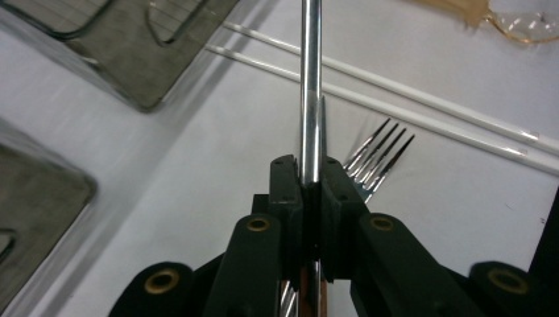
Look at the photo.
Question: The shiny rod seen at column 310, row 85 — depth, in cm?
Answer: 9.6 cm.

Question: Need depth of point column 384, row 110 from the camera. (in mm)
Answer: 187 mm.

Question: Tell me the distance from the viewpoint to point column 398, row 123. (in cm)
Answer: 18.7 cm.

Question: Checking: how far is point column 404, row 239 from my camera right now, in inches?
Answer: 2.5 in.

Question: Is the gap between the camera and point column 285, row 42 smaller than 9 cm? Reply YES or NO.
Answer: NO.

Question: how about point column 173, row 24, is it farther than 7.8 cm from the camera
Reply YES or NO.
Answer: YES.

